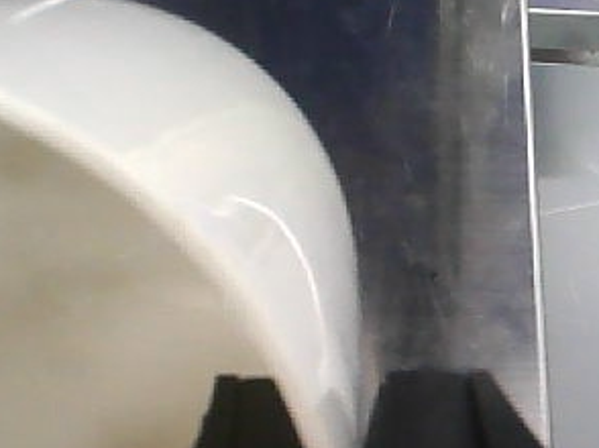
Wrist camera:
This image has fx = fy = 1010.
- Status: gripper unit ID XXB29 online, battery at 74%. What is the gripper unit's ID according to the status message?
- XXB29
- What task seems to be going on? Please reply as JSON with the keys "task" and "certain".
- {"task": "gripping or reaching for the rim of a white round container", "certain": false}
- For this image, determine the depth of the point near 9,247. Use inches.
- 7.2in
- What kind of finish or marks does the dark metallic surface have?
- Shiny, with small scratches and smudges
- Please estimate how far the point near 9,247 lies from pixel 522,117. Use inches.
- 7.5in
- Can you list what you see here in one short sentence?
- A round white container with pale contents, a shiny dark metallic surface under it, a grey area at the right, and two dark gripper fingertips.
